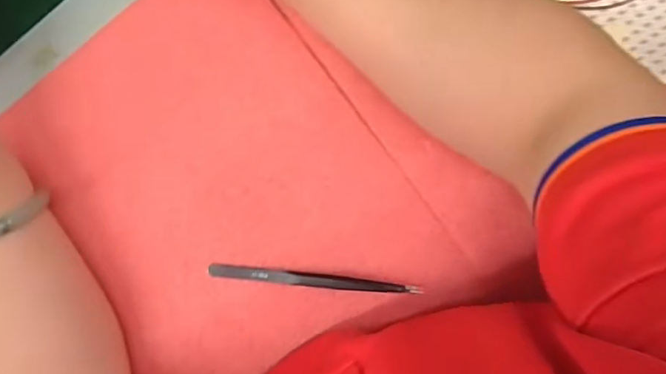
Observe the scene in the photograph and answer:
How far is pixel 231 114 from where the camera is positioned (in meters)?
0.328

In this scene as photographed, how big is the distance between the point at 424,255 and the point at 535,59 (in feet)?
0.449

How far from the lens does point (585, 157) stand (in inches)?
9.54

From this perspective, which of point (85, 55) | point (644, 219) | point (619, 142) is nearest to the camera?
point (644, 219)

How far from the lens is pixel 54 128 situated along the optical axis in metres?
0.316

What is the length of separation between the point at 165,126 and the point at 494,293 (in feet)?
0.773

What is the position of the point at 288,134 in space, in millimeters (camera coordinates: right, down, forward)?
(-30, -34, 328)

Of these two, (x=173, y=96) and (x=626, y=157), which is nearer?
(x=626, y=157)

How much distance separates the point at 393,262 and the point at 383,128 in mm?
86

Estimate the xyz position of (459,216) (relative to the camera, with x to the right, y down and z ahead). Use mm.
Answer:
(78, 18, 335)

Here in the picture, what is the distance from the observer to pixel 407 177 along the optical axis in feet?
1.094

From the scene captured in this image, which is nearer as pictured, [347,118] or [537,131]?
[537,131]

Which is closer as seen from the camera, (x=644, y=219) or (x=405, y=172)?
(x=644, y=219)

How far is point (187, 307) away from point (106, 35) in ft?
0.632

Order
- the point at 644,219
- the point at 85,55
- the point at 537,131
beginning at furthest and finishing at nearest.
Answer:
1. the point at 85,55
2. the point at 537,131
3. the point at 644,219

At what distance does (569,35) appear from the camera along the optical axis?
0.860 feet

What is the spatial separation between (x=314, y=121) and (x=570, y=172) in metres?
0.149

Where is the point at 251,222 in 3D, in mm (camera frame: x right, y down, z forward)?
(-55, 23, 335)

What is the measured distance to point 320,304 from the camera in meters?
0.340

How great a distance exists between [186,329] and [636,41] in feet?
1.093

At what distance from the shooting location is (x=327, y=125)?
0.329 metres

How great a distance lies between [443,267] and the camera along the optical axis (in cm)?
33.7

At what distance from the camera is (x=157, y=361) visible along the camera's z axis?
13.52 inches
